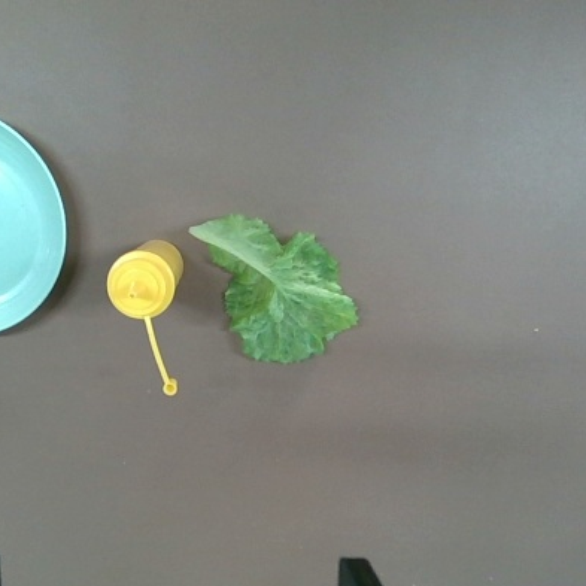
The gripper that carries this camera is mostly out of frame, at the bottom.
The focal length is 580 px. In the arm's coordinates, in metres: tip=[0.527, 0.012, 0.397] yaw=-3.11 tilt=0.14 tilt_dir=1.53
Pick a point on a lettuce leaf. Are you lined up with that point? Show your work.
Lettuce leaf: pixel (287, 304)
Spot straight below the gripper: (200, 318)
Error right in the picture ≈ 0.079 m
Error up in the picture ≈ 0.014 m
Picture right, in the arm's axes = (cos(yaw), sin(yaw)) = (cos(-3.11), sin(-3.11)) = (-1.000, -0.032)
Picture up, in the arm's axes = (-sin(yaw), cos(yaw)) = (0.032, -1.000)
Move = error right · picture right + error up · picture up = 0.079 · (-1.000, -0.032) + 0.014 · (0.032, -1.000) = (-0.079, -0.017) m
New position = tip + move = (0.527, 0.012) + (-0.079, -0.017) = (0.448, -0.005) m
Distance to move = √((-0.079)² + (-0.017)²) = 0.081 m
Lined up (within 0.02 m)? 0.081 ≥ 0.02, so no
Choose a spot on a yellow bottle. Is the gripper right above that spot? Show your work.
Yellow bottle: pixel (143, 276)
Spot straight below the gripper: (200, 318)
Error right in the picture ≈ -0.034 m
Error up in the picture ≈ 0.056 m
Picture right, in the arm's axes = (cos(yaw), sin(yaw)) = (cos(-3.11), sin(-3.11)) = (-1.000, -0.032)
Picture up, in the arm's axes = (-sin(yaw), cos(yaw)) = (0.032, -1.000)
Move = error right · picture right + error up · picture up = -0.034 · (-1.000, -0.032) + 0.056 · (0.032, -1.000) = (0.036, -0.055) m
New position = tip + move = (0.527, 0.012) + (0.036, -0.055) = (0.563, -0.043) m
Distance to move = √(0.036² + (-0.055)²) = 0.066 m
Lined up (within 0.02 m)? 0.066 ≥ 0.02, so no
